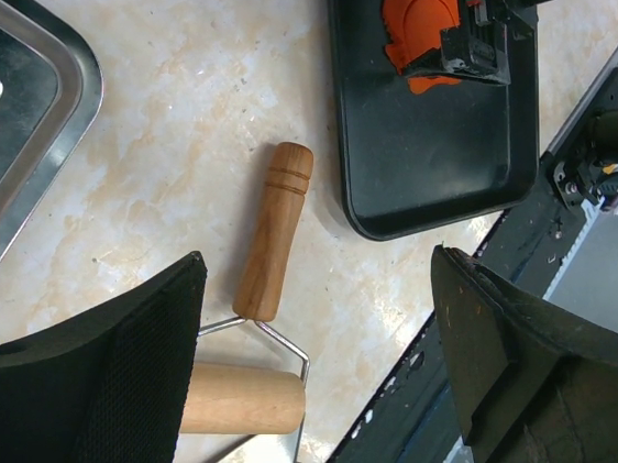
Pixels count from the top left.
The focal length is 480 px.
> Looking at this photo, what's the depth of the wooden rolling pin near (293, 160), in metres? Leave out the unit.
0.309
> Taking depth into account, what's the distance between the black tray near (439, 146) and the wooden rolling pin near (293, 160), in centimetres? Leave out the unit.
16.7
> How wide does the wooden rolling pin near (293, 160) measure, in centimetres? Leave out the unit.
2.4
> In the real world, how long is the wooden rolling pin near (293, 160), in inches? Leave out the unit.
4.5
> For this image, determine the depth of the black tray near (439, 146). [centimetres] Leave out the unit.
42.1
